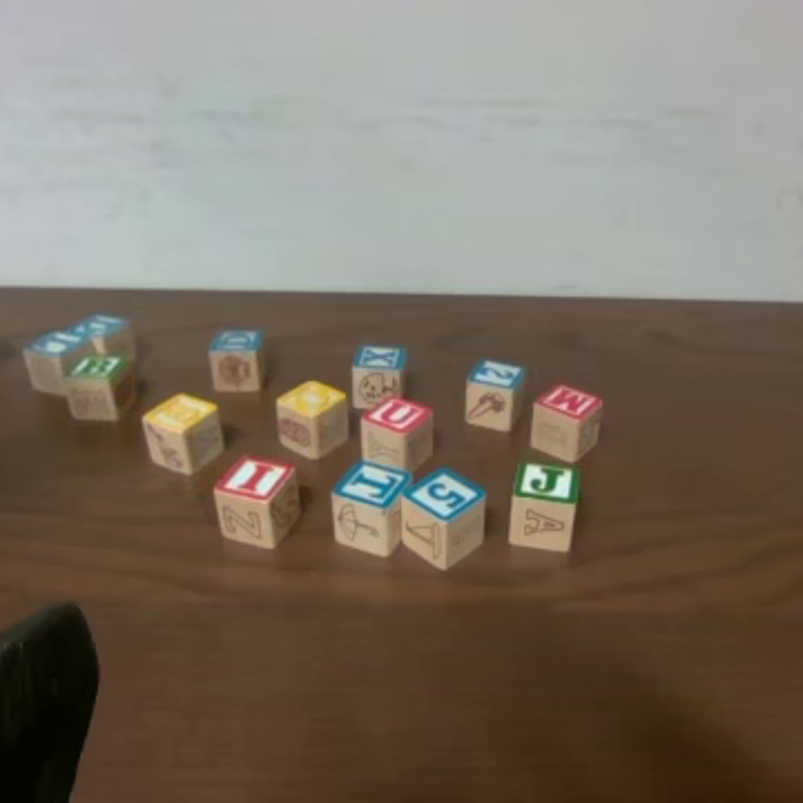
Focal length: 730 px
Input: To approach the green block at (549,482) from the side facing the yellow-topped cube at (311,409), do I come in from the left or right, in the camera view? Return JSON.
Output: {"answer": "left"}
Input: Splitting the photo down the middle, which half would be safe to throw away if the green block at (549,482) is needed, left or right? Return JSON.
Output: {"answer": "left"}
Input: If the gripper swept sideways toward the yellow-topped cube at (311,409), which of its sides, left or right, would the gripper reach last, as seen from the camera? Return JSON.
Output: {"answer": "left"}
